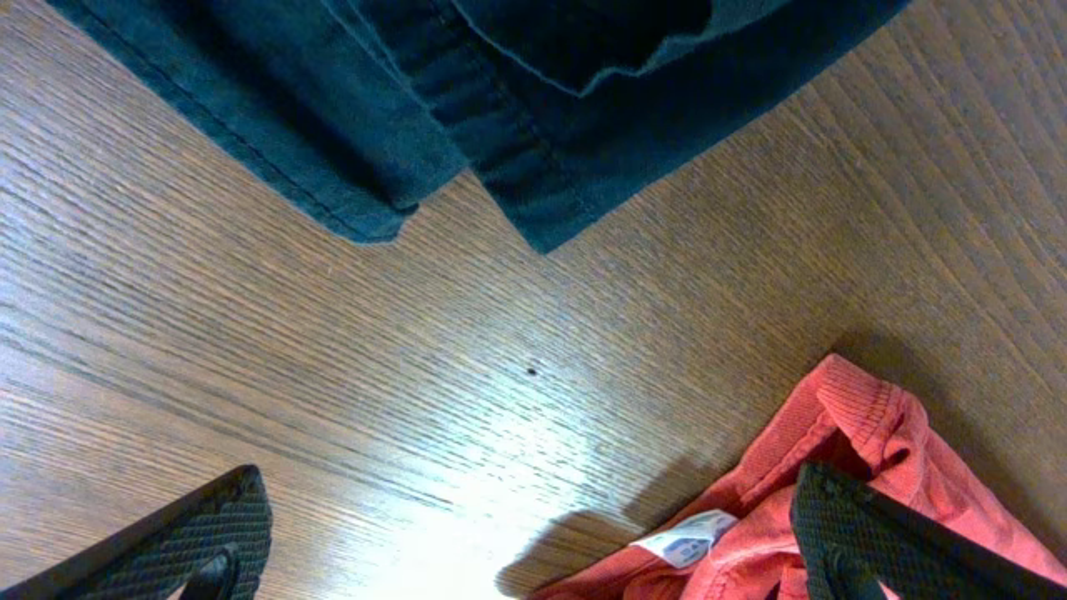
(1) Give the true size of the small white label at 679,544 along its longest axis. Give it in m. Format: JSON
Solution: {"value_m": 0.033}
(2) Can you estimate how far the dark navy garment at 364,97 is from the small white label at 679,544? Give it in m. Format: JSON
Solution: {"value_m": 0.189}
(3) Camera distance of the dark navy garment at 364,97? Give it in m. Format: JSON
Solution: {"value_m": 0.090}
